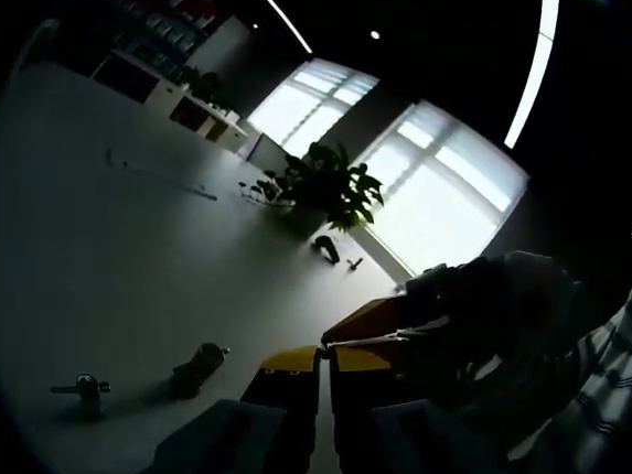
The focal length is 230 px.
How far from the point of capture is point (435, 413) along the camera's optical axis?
4.9 cm

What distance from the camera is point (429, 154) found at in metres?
2.373

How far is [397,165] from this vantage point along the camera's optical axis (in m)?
2.525

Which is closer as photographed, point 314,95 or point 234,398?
point 234,398

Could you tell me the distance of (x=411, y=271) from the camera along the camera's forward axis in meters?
2.267

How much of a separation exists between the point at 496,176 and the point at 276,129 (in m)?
3.247

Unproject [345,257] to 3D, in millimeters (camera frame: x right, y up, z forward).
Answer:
(146, -99, 1138)

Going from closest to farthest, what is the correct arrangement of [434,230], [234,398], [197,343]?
[234,398] → [197,343] → [434,230]

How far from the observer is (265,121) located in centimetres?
365.0

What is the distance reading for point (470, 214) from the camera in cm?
208.8

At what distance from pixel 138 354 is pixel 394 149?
2909 millimetres

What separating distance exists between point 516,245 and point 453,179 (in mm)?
1016

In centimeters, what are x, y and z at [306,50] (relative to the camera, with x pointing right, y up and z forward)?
(-20.1, 337.1, 322.6)

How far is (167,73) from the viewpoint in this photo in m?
2.973

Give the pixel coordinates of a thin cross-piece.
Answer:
(62, 390)

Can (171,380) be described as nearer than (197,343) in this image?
Yes

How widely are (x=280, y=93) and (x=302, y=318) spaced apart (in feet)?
14.197

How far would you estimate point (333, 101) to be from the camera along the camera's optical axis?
313.5 centimetres
